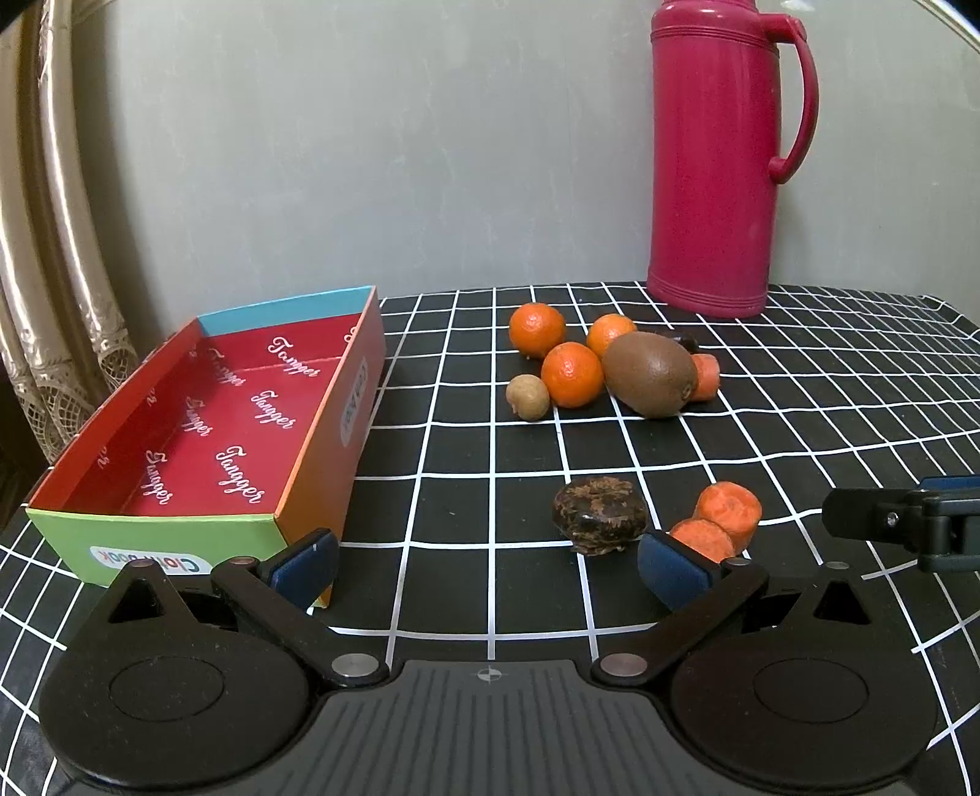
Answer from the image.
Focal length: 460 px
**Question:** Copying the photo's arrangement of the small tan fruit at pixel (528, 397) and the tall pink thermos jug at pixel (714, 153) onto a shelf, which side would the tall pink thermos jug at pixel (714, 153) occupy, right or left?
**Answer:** right

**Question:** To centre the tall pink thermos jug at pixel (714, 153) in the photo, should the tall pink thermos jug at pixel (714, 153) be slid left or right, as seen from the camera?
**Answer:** left

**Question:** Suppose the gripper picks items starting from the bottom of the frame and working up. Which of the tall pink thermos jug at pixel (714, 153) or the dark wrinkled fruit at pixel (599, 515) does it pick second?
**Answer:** the tall pink thermos jug

